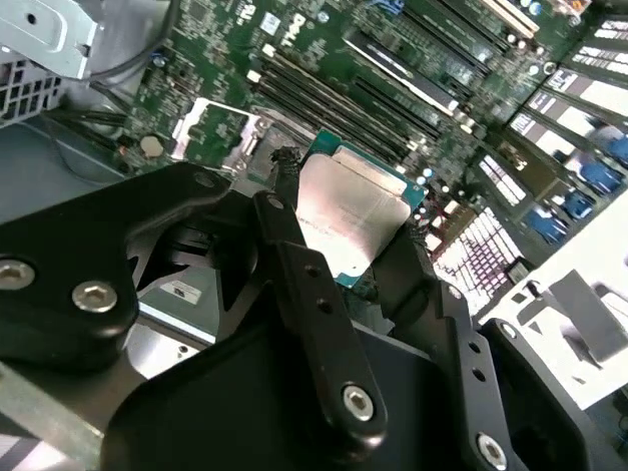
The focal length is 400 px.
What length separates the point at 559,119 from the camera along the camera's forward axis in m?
0.285

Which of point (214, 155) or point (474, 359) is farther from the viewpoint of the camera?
point (214, 155)

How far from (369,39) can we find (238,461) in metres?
0.258

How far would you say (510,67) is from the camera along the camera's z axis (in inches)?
12.53

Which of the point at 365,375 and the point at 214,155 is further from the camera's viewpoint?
the point at 214,155

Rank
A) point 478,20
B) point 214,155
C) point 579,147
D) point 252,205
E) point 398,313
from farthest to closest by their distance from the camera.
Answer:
point 214,155 > point 478,20 > point 579,147 > point 398,313 > point 252,205

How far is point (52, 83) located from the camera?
0.338 m

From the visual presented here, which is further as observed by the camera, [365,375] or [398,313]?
[398,313]

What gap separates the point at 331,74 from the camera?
0.329m

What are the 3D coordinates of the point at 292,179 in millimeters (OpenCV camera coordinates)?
(-7, -18, 131)

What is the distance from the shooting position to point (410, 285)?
0.130 m

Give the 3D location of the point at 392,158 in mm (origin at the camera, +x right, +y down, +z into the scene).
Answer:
(70, -69, 357)

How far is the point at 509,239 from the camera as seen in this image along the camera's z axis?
297 millimetres

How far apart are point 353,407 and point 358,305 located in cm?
36.0

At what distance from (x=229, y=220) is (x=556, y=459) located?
9.0 cm

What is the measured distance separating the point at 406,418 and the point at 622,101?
0.898 feet

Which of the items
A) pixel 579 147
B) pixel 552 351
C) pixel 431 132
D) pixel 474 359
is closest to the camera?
pixel 474 359

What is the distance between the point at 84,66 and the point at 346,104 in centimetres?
19.6

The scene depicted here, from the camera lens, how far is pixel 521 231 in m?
0.275

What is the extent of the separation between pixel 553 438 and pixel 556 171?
0.220 m

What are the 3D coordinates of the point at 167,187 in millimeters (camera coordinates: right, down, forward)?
(-35, -12, 96)

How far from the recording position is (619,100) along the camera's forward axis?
0.812 feet

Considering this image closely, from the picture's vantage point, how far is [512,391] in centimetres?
9.7
